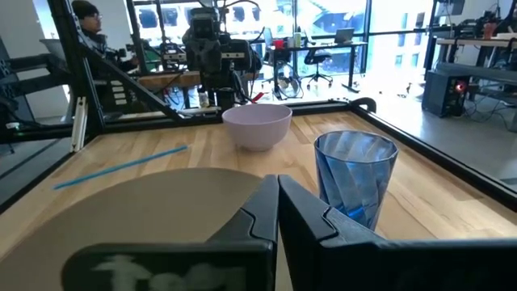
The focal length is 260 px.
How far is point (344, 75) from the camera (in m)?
4.320
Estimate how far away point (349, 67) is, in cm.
417.7
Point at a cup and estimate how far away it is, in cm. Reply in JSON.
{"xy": [356, 153], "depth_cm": 31.4}
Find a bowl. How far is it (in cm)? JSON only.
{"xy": [264, 132], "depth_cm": 50.4}
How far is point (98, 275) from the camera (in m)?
0.034
